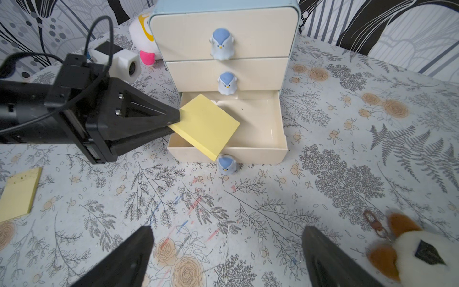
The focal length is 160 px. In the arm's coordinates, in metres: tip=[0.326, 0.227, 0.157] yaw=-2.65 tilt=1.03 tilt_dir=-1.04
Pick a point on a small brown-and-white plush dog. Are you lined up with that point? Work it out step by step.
Small brown-and-white plush dog: at (409, 251)
Where the gripper would land if lowered vertically: (233, 245)
Gap right in the image ≈ 0.193 m
Gap up in the image ≈ -0.004 m
Image right, in the arm's axes = (cos(yaw), sin(yaw)) = (cos(-2.65), sin(-2.65)) = (-0.882, -0.472)
Image up, in the arm's axes = (-sin(yaw), cos(yaw)) = (0.472, -0.882)
Move = gap right × image right + gap up × image up = 0.193 × (-0.882, -0.472) + (-0.004) × (0.472, -0.882) = (-0.172, -0.088) m
Target = tip + move = (0.326, 0.227) + (-0.172, -0.088) = (0.154, 0.139) m
Length of the move = √((-0.172)² + (-0.088)²) = 0.193 m
Lined up (within 0.02 m)? 0.193 ≥ 0.02, so no
